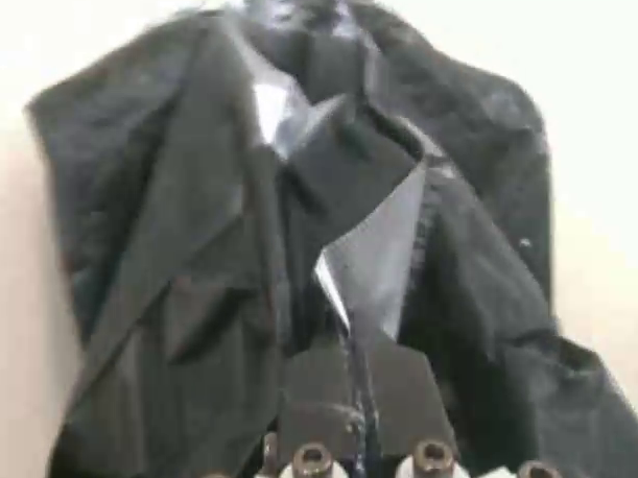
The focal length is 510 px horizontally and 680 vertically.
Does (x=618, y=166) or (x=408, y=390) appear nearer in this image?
(x=408, y=390)

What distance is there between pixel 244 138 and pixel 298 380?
104 mm

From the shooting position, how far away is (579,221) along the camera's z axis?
49.6cm

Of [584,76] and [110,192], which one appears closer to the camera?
[110,192]

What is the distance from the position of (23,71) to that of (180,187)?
12.0 cm

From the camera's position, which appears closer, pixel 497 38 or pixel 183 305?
pixel 183 305

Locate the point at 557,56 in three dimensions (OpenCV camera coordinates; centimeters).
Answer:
(20.8, -11.8, 45.3)

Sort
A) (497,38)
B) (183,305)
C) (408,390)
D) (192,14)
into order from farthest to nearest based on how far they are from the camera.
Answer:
(497,38)
(192,14)
(183,305)
(408,390)

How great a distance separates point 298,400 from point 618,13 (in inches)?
19.81

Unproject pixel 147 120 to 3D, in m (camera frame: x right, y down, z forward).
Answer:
(-0.083, -0.043, 0.245)

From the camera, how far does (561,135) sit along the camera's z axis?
1.535 feet

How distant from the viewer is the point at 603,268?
1.722 feet

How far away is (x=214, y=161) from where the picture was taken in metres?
0.208

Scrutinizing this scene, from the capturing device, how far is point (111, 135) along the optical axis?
239mm

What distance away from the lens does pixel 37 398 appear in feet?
0.924

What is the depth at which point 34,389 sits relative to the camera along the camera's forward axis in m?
0.281

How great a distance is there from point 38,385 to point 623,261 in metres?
0.554

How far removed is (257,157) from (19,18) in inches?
6.34

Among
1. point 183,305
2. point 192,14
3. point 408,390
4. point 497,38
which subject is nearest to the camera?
point 408,390

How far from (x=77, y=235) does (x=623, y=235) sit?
0.528m

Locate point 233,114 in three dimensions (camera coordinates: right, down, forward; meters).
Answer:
(-0.036, -0.038, 0.211)

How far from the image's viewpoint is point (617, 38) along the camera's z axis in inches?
19.21

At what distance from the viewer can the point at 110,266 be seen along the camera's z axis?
9.31 inches
